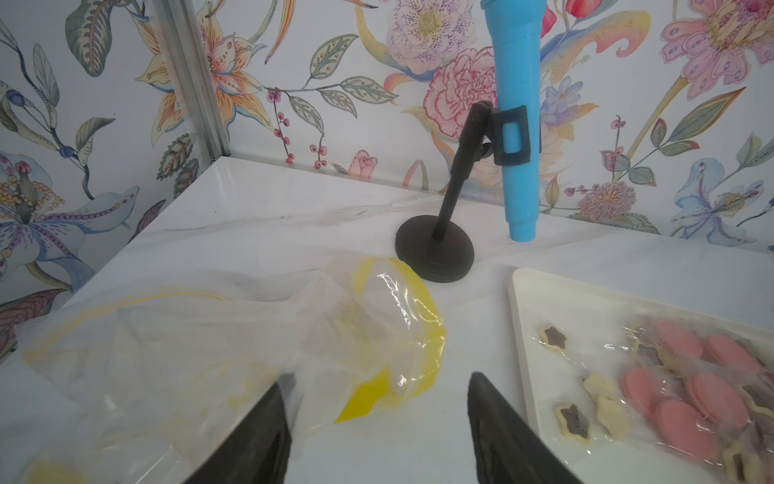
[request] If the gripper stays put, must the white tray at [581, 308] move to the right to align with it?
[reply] no
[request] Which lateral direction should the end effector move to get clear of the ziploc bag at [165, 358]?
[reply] right
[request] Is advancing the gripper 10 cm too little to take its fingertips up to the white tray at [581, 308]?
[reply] yes
